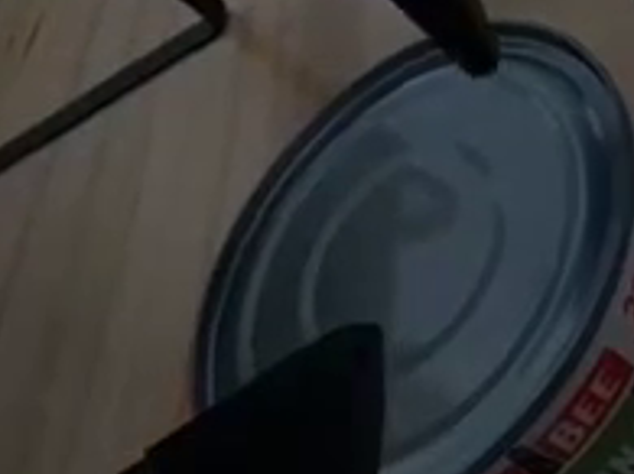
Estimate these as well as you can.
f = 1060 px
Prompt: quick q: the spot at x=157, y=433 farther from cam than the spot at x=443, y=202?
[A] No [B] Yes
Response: [B]

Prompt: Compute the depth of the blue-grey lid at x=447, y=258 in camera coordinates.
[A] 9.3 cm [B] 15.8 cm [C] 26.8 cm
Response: [B]

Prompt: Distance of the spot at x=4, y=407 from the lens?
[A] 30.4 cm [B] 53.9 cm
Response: [A]

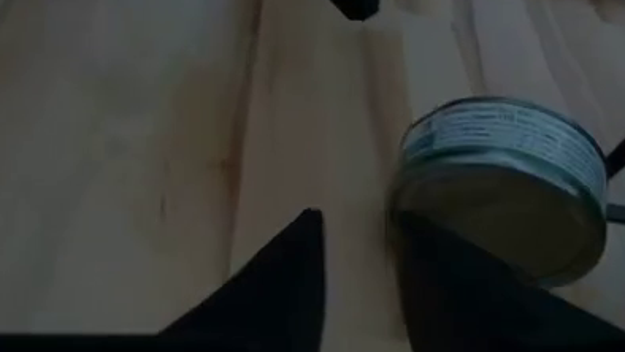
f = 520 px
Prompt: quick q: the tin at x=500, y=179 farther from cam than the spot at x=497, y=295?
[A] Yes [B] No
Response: [A]

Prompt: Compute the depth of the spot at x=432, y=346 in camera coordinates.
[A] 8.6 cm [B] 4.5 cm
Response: [A]

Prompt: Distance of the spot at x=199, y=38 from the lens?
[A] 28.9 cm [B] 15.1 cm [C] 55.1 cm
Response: [A]

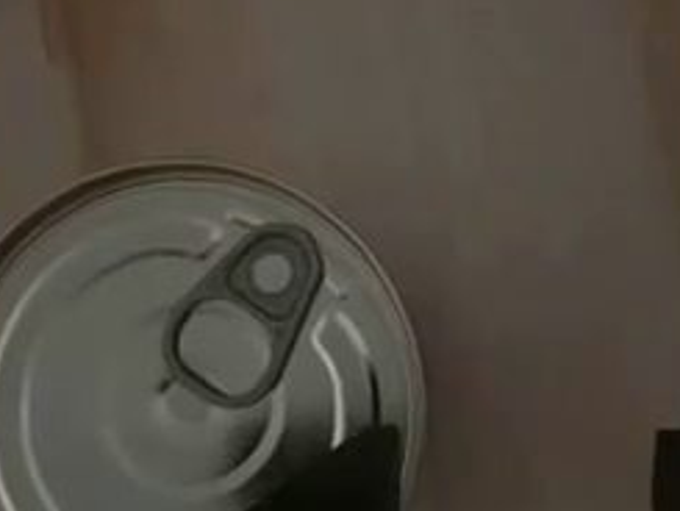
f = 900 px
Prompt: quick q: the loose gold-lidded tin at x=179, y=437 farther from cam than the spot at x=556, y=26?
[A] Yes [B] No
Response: [B]

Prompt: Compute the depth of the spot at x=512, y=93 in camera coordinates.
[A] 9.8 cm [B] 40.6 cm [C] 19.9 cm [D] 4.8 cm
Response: [C]

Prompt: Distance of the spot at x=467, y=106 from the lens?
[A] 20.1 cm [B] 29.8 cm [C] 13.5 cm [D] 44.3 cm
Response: [A]

